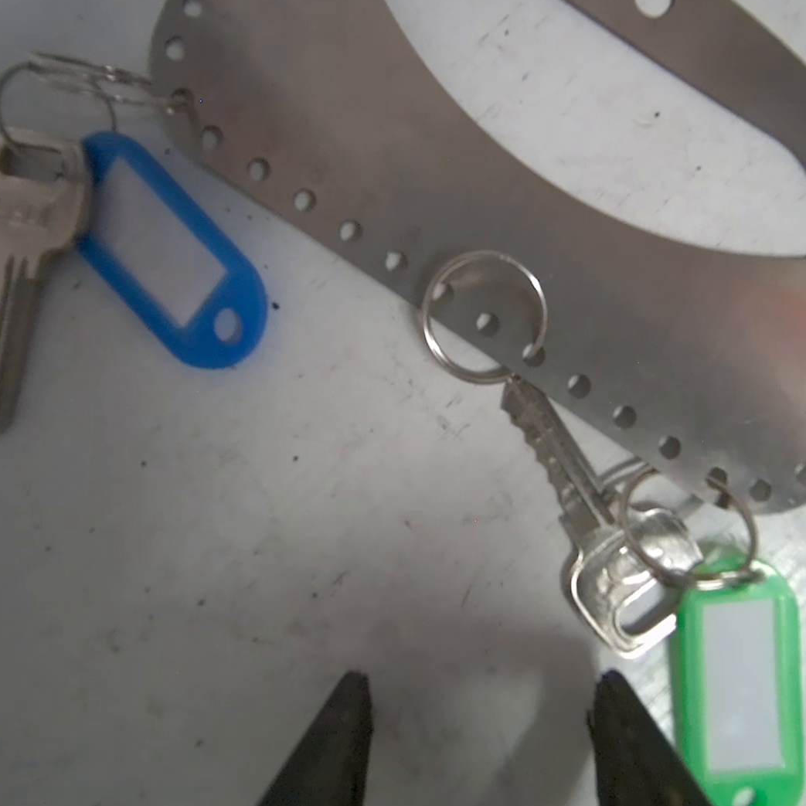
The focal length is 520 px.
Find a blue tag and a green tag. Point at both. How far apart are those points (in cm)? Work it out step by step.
Blue tag: at (209, 327), depth ≈ 9.8 cm
Green tag: at (734, 655), depth ≈ 9.8 cm
Offset in the image plane ≈ 11.5 cm
Depth offset = 9.8 − 9.8 = 0.0 cm
Straight-line distance = √(offset in the image plane² + depth offset²) = √(11.5² + 0.0²) = 11.5 cm
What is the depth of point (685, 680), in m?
0.098
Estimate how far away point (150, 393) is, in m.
0.099
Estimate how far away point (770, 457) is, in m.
0.102
